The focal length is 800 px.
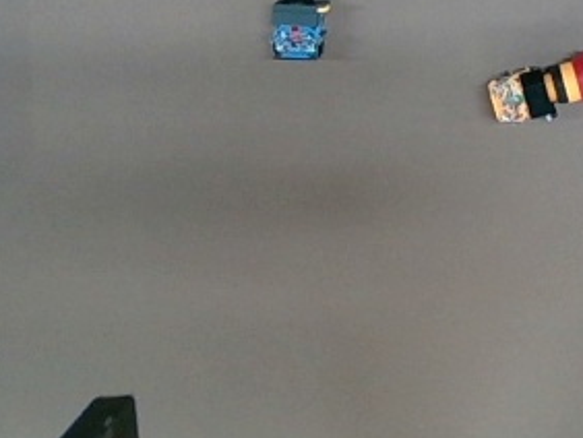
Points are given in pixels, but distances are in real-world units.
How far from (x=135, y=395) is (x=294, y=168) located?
0.804ft

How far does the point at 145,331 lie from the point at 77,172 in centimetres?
14.2

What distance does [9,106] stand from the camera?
65.5 cm

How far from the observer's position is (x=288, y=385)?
690 mm

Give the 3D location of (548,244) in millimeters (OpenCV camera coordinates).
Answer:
(199, 21, 604)

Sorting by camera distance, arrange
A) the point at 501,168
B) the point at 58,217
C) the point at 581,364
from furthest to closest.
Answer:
the point at 58,217
the point at 581,364
the point at 501,168

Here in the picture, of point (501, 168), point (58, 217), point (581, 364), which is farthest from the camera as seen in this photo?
point (58, 217)

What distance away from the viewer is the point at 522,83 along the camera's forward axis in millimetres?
540

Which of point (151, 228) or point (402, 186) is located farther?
point (151, 228)

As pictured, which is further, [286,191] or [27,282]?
[27,282]

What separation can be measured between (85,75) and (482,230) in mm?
326

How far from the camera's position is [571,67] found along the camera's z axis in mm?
530

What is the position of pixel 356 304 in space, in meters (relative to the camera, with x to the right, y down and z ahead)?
(0.054, 0.067, 0.654)

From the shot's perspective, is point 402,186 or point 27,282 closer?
point 402,186

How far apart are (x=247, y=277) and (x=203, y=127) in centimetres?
12.6

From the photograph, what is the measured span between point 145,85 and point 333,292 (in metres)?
0.217

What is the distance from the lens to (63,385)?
732 millimetres

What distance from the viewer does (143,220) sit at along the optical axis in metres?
0.665

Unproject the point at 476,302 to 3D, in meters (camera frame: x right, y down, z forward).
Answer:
(0.147, 0.066, 0.632)

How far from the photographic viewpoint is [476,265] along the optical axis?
622 mm

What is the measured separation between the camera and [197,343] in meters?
0.693

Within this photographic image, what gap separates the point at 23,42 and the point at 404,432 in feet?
1.421

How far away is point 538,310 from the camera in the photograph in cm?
62.4
